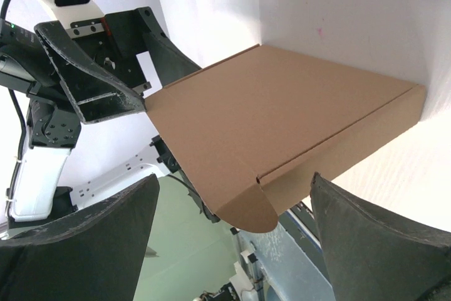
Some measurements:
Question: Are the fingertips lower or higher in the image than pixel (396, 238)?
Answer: Higher.

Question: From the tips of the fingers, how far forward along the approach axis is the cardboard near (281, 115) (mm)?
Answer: Roughly 56mm.

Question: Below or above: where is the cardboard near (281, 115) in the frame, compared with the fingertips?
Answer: Above.

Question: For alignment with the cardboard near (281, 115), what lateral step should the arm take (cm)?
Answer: Right 3cm.

